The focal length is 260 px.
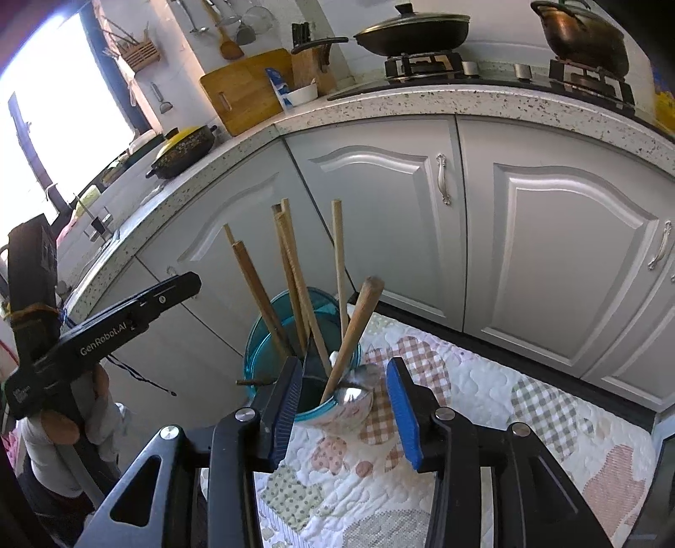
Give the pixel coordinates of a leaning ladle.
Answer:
(359, 321)

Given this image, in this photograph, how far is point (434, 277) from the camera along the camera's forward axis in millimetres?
671

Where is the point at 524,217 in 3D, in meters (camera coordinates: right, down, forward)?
(0.328, -0.146, 0.363)

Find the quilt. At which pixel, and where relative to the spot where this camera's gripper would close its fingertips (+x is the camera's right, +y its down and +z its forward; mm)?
(506,401), offset (189, 80, 108)

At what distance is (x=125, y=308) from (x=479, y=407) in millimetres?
331

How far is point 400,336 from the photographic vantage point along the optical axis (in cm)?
34.4

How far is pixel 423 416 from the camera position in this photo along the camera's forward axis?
0.079 metres

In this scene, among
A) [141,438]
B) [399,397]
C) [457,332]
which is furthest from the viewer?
[457,332]

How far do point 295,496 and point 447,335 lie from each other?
2.353ft

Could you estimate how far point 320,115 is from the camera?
43.4cm

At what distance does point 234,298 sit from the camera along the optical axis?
25.53 inches

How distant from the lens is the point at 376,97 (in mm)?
339

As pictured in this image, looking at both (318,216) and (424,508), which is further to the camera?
(318,216)

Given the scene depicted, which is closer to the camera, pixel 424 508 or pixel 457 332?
pixel 424 508

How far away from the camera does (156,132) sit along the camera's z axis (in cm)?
71.5

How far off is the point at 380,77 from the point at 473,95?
2.448 feet

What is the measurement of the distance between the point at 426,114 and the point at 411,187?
0.176 metres

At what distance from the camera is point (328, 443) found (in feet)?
0.926

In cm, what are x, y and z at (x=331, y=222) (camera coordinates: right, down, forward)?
(-2.8, -23.7, 77.7)
